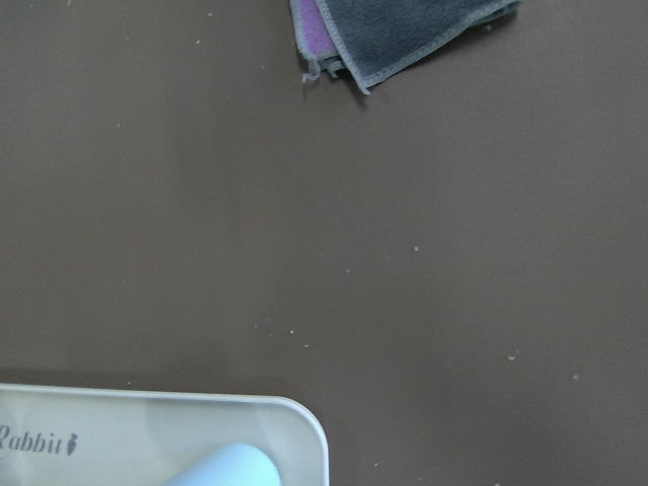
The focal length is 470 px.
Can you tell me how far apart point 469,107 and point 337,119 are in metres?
0.081

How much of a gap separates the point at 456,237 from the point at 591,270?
7.8cm

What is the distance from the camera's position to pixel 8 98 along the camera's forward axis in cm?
35.2

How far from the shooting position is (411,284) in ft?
0.950

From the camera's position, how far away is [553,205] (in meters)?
0.272

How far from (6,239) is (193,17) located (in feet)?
0.709

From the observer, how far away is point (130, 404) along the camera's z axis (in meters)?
0.327

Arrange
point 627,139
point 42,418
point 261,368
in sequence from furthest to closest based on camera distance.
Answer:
point 42,418, point 261,368, point 627,139

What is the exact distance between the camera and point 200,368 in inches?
12.56

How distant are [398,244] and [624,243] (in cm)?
12.7

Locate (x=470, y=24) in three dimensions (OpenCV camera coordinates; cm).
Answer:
(8.6, -12.8, 27.7)

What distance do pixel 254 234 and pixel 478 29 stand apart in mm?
188

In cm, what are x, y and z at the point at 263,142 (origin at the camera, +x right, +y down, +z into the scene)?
(-4.1, -6.6, 31.0)

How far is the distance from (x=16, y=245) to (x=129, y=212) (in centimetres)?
9.8

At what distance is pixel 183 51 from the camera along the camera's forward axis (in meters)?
0.322

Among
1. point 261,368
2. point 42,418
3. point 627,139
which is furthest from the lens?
point 42,418

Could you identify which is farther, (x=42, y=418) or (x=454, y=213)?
(x=42, y=418)

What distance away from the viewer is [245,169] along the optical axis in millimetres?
312

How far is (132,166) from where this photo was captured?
33.0 centimetres

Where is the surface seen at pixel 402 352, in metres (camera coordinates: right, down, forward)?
(0.048, 0.069, 0.291)

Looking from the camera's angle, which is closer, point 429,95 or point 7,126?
point 429,95

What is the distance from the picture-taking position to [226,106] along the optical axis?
0.315 meters

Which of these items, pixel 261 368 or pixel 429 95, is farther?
pixel 261 368
